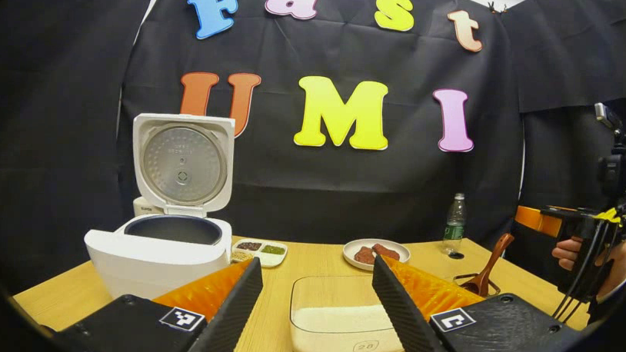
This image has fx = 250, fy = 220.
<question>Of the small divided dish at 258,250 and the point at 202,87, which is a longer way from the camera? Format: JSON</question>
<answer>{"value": "point at 202,87"}</answer>
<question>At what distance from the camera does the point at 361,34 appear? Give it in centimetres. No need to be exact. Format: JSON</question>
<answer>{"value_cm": 78}</answer>
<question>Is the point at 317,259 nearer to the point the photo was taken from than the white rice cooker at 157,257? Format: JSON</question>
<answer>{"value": false}</answer>
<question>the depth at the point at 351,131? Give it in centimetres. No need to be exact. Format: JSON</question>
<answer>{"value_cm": 82}</answer>
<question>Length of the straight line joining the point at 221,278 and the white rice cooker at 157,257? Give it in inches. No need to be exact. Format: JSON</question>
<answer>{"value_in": 8}</answer>
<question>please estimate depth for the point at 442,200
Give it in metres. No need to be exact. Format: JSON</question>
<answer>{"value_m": 0.84}</answer>
